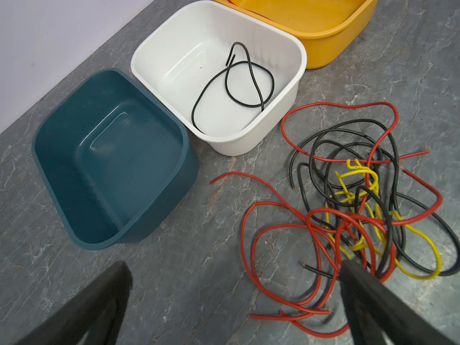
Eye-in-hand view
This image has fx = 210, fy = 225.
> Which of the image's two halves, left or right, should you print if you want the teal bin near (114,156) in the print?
Left.
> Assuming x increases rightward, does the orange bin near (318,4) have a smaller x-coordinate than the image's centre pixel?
No.
